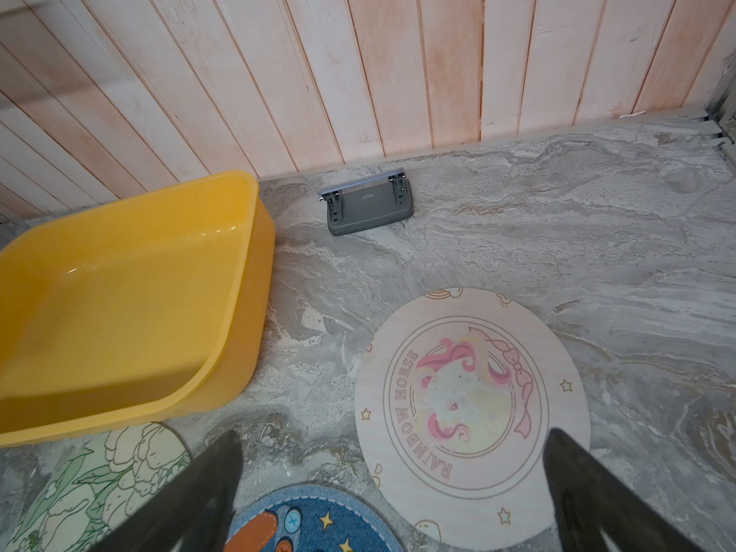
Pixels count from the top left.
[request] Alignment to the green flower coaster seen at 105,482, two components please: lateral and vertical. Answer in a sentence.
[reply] In the plane at right angles to the fingers, the tool must move to align with the green flower coaster seen at 105,482 by 268 mm left and 198 mm down.
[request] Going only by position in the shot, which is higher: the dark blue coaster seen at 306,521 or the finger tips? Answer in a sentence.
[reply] The finger tips are higher in the shot.
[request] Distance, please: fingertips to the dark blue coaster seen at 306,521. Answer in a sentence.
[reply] Measured from the fingertips, the dark blue coaster seen at 306,521 is 194 mm away.
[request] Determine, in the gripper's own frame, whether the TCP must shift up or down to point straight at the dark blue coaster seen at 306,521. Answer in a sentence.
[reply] In the gripper's frame, pointing straight at the dark blue coaster seen at 306,521 requires the gripper to move down.
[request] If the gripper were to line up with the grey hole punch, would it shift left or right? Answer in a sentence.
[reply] To grasp the grey hole punch, the jaws have to slide left.
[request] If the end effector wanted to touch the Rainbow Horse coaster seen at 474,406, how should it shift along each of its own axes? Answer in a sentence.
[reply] In the end effector's own frame, reaching the Rainbow Horse coaster seen at 474,406 takes a move of 60 mm right, 111 mm down and 113 mm forward.
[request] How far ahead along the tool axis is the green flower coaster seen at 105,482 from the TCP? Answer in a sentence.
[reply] The along-axis distance from the fingertips to the green flower coaster seen at 105,482 works out to 107 mm.
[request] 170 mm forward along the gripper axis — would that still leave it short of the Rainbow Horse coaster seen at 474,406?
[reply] no
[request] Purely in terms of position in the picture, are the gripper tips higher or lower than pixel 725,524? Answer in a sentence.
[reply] In the picture, the gripper tips appear higher than pixel 725,524.
